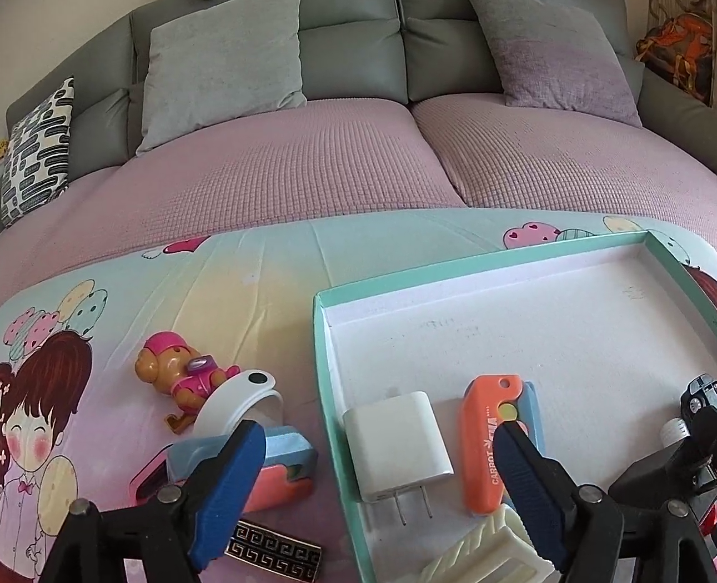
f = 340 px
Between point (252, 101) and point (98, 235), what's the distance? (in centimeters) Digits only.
40.2
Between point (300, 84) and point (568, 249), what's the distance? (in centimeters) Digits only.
65.8
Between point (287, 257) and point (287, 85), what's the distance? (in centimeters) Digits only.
54.4
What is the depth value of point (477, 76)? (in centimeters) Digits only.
66.0
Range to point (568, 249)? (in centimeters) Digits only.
21.7
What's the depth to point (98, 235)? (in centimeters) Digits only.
39.9
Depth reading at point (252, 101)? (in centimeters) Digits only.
60.8
